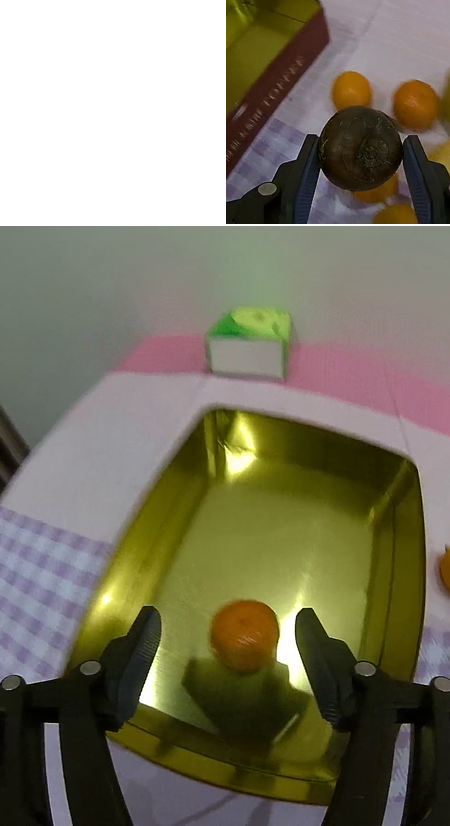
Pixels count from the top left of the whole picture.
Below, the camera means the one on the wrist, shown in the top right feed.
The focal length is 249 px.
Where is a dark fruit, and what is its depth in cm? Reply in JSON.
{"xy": [361, 148], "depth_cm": 10.6}
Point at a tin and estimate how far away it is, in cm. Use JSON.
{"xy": [266, 87], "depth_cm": 20.5}
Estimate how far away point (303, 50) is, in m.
0.234
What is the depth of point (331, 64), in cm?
25.5
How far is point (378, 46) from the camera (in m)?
0.263
